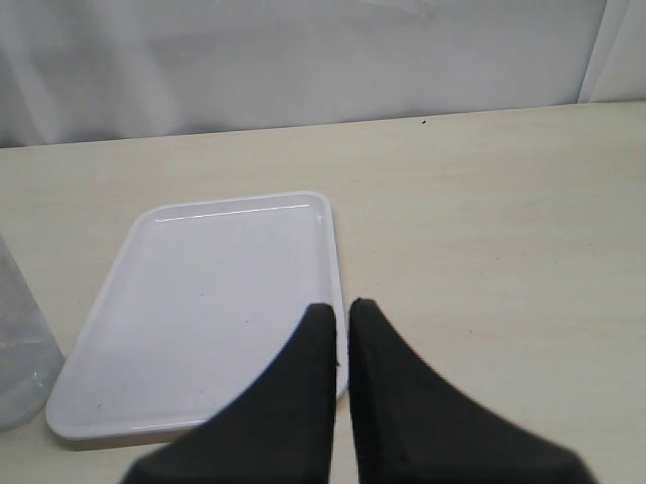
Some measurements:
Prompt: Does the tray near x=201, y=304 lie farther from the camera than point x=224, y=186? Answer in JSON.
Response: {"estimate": false}

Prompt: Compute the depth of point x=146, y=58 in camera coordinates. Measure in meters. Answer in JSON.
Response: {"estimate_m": 0.664}

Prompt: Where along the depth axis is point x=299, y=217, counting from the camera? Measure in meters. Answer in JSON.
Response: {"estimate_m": 0.513}

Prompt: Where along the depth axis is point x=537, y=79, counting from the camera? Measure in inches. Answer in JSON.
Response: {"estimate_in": 26.6}

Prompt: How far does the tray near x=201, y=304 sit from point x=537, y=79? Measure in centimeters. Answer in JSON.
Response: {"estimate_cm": 53.7}

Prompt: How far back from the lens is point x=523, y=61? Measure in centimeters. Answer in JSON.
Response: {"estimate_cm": 66.1}

